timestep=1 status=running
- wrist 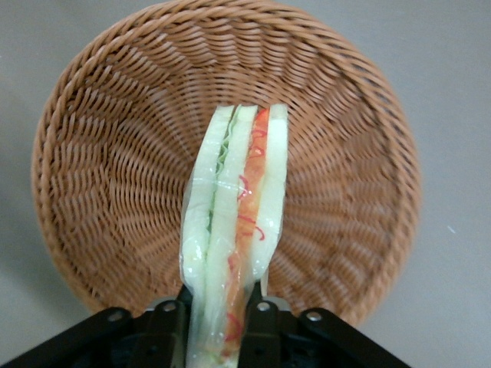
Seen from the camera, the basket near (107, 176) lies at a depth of 26.9 cm.
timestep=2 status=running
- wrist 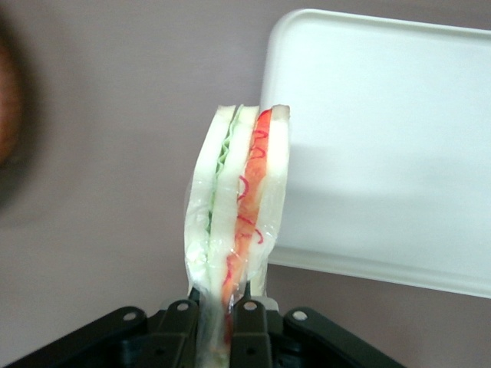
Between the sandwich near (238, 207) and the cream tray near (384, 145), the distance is 23.2 cm.
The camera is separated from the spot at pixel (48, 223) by 36.2 cm.
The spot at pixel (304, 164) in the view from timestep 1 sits 25.3 cm from the camera.
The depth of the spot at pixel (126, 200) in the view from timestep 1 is 27.2 cm.
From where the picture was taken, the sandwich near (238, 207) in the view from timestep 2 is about 14.0 cm away.
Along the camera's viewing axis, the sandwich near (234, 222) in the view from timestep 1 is 13.9 cm out.
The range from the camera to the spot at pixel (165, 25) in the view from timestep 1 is 19.6 cm.
